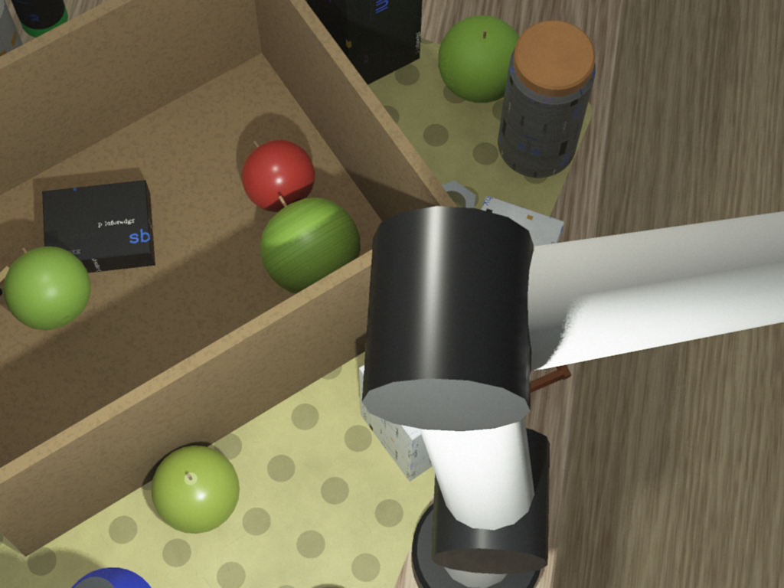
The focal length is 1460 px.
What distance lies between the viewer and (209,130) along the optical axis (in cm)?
128.6

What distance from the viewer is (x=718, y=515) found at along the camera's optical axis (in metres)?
2.030

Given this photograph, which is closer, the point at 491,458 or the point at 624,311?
the point at 624,311

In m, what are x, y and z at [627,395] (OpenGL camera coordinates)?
(0.337, -0.145, -2.097)

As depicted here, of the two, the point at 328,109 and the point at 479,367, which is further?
the point at 328,109

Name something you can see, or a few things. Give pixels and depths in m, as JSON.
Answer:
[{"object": "jar", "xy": [546, 98], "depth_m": 1.149}, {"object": "hex key", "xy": [550, 377], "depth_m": 1.195}]

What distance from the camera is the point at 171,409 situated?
1063 millimetres

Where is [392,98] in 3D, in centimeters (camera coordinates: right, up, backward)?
(0.0, 17.4, -130.3)

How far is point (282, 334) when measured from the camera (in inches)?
42.10

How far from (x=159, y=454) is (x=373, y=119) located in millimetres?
305

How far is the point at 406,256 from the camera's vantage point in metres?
0.660

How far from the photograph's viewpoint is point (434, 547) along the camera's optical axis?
3.132 ft

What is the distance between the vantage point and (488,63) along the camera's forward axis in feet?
4.076

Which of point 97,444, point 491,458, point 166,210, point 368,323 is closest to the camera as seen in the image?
point 368,323

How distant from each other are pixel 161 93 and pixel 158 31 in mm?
91

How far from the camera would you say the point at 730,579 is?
1.996 m

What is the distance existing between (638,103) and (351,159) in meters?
1.141

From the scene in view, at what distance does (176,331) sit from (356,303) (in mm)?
188
